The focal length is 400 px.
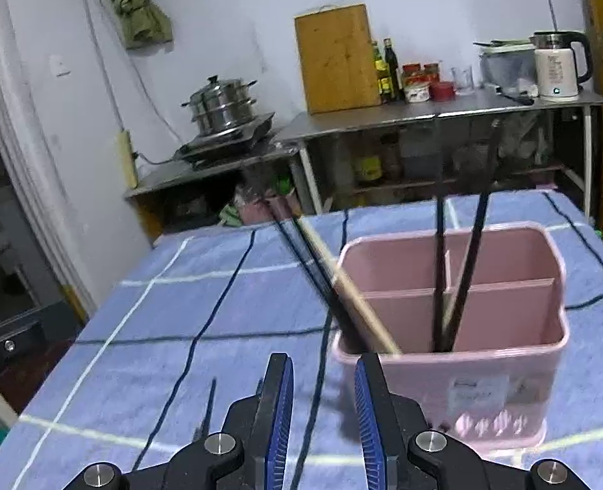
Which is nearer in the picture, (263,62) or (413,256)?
(413,256)

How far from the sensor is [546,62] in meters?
1.001

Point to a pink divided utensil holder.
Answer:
(460,344)

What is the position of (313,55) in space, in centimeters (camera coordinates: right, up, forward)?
(4.4, 78.9, 153.5)

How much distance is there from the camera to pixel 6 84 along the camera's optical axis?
100.8cm

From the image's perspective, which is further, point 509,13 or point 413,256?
point 509,13

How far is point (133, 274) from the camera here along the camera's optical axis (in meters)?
0.699

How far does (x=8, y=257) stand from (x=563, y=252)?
2.813 m

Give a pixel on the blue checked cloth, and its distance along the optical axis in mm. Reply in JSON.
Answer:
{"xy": [207, 351], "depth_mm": 447}

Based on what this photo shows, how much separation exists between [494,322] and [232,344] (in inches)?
11.74

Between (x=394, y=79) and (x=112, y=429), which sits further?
(x=394, y=79)

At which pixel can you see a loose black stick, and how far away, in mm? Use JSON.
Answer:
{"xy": [210, 403], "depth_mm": 373}

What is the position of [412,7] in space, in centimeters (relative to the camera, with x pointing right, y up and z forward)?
(43.7, 97.5, 137.9)

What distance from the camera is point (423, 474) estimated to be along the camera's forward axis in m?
0.067

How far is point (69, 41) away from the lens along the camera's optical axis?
1201mm

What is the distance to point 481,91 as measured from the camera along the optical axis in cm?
138.4

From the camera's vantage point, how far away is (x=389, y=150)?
5.157 feet

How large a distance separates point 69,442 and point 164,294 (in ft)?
0.932

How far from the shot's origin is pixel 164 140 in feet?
5.773

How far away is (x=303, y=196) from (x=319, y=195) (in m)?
0.056
